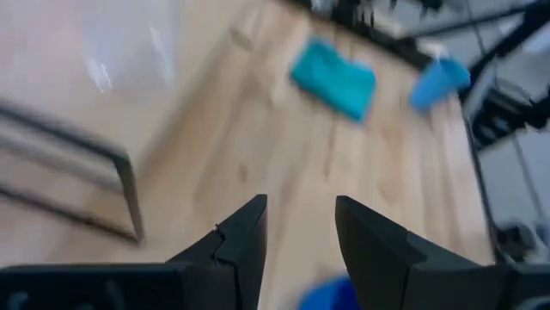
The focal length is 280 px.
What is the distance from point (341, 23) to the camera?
0.69m

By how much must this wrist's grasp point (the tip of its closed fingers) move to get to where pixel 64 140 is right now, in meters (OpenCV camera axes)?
(-0.151, -0.030, 0.073)

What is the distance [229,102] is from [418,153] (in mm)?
371

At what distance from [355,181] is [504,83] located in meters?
0.66

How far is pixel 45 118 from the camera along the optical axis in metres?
0.18

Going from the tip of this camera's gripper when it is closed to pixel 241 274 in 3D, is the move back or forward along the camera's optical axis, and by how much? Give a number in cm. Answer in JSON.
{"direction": "back", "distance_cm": 4.7}

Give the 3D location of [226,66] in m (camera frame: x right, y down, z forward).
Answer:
(-0.088, -0.157, 0.479)

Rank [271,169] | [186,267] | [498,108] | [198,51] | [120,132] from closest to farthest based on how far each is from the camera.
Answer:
[186,267]
[120,132]
[198,51]
[271,169]
[498,108]

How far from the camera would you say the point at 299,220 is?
37.7 cm

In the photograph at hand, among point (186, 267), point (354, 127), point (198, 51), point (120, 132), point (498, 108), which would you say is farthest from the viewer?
point (498, 108)

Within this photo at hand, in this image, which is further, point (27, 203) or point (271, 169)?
point (271, 169)

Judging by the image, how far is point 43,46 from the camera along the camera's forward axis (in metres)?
0.21

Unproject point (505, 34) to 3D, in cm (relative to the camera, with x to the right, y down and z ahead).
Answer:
(50.3, -27.2, 60.6)

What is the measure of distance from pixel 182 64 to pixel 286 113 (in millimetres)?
244

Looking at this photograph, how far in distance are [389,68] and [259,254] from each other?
0.69 meters

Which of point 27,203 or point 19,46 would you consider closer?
point 19,46

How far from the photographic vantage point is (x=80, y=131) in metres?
0.19

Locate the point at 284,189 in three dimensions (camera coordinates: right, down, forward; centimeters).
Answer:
(1.1, 4.4, 39.4)

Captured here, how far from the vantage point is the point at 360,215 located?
85 millimetres

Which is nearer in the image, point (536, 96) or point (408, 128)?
point (408, 128)

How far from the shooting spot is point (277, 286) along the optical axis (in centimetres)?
32.3

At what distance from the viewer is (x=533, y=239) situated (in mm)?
433

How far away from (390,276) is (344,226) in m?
0.03

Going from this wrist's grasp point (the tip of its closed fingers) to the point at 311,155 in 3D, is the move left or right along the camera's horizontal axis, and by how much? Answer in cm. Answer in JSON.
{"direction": "right", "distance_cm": 4.4}

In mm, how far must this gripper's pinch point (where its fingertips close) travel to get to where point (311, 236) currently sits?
277

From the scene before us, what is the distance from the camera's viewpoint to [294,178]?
1.343 feet
